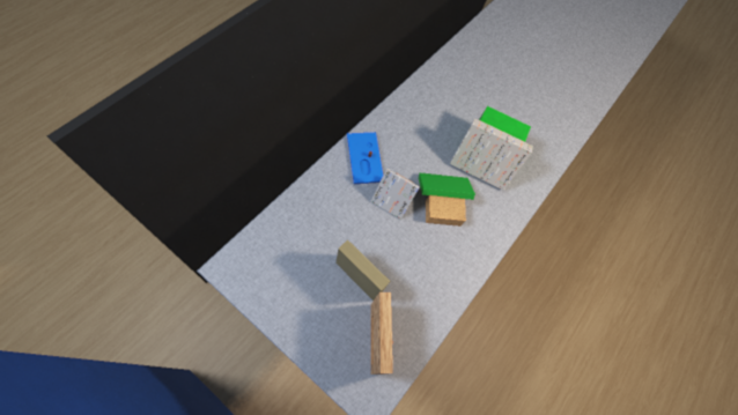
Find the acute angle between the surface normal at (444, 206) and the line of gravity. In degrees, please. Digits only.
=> 0
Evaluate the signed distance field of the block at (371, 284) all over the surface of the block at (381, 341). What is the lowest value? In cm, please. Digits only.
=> 0.8
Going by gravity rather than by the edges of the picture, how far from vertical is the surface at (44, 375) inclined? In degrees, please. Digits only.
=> 0
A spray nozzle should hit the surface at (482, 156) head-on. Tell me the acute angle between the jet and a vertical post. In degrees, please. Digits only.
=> 68
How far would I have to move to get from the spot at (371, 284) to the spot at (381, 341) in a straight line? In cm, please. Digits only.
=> 13.1
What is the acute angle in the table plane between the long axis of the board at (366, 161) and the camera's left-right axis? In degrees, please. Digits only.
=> 82
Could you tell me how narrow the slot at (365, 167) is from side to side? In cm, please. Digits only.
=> 2.8
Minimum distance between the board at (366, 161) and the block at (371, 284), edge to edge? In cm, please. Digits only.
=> 20.1
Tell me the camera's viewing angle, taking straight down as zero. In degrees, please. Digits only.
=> 24
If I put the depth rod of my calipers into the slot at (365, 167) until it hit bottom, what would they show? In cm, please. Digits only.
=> 0.7
